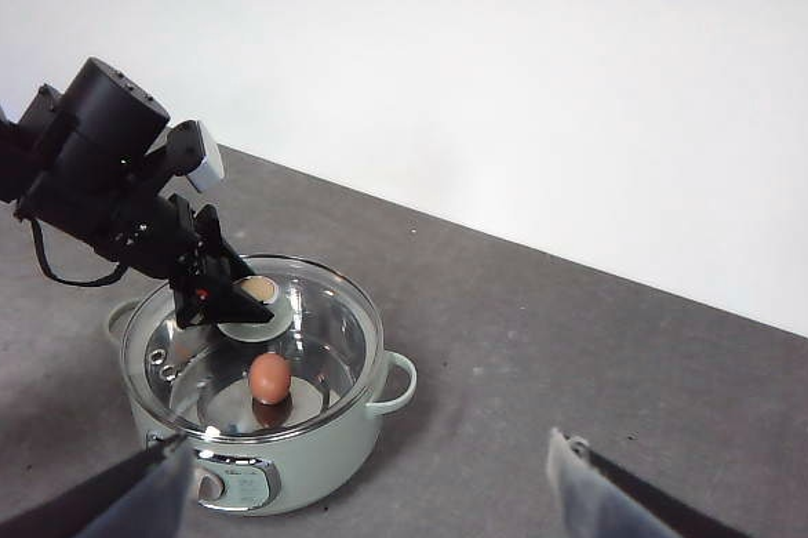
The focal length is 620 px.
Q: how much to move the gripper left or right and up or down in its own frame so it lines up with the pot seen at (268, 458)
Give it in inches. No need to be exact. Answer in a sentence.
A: It's 4 inches to the left and 8 inches down in the gripper's frame.
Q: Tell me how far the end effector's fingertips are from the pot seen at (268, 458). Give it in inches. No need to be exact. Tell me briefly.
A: 16 inches, roughly.
